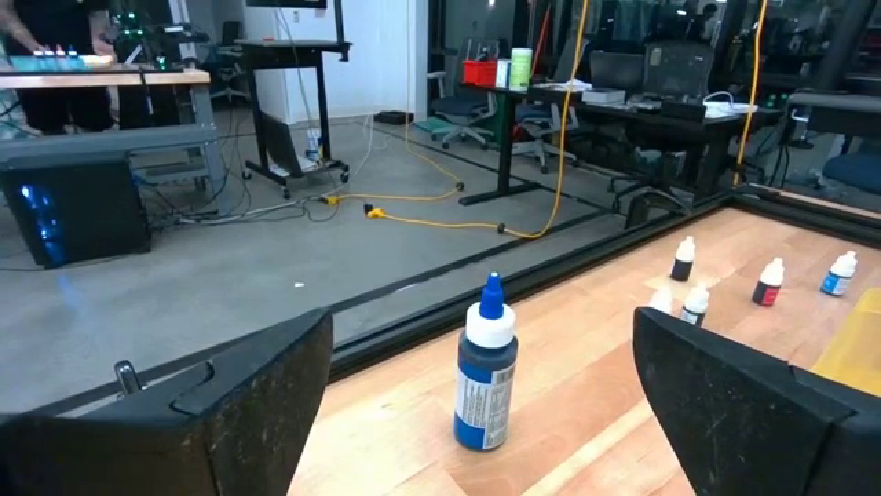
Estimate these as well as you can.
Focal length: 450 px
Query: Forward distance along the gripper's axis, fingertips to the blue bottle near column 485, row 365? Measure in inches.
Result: 4.5
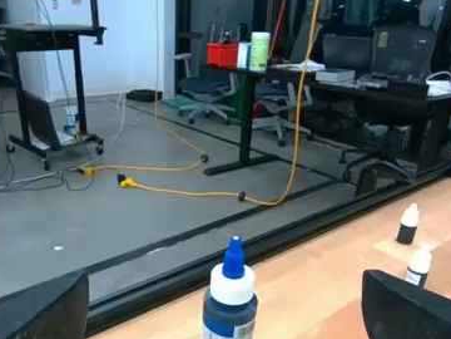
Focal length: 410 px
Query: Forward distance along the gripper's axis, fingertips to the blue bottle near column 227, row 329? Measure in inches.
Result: 4.5
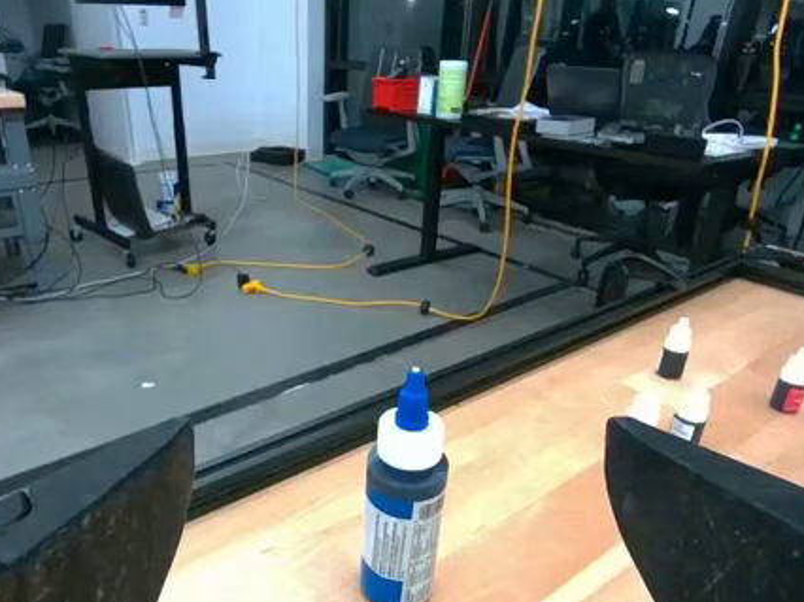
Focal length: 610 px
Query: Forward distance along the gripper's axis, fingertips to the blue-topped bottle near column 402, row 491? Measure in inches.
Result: 4.5
